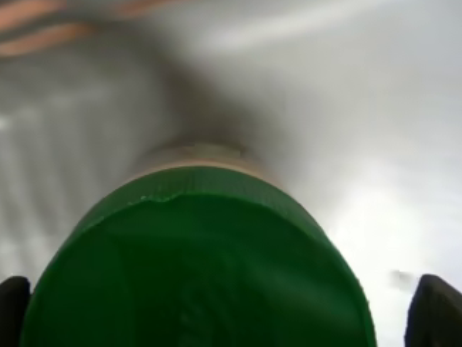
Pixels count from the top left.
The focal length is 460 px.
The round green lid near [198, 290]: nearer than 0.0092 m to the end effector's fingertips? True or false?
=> false
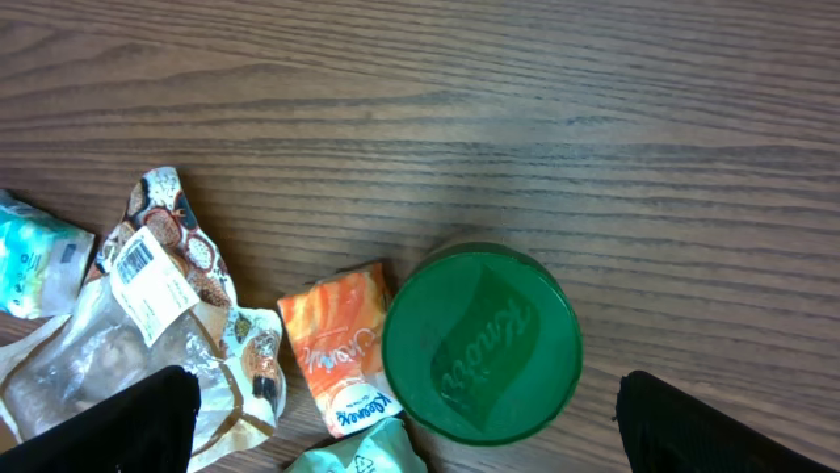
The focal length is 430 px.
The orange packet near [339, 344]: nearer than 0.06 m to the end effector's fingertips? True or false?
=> false
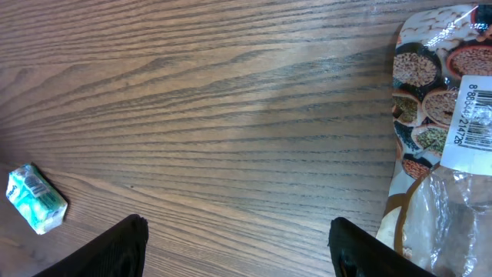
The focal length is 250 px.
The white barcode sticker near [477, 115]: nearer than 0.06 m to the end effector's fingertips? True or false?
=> false
